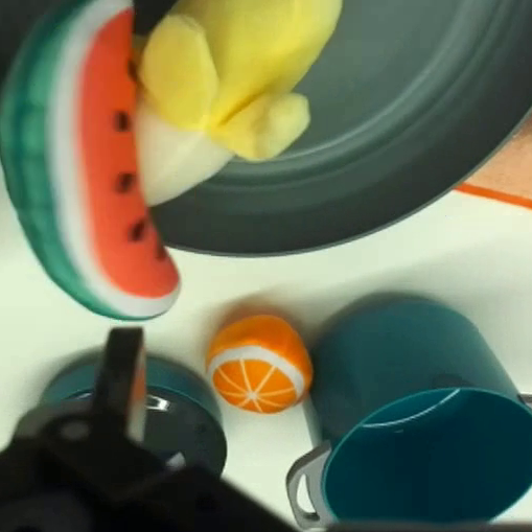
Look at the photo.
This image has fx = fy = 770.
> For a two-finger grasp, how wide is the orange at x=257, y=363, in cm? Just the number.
5.2
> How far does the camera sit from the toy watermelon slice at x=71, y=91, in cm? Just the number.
24.2
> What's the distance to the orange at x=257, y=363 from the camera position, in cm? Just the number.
38.8
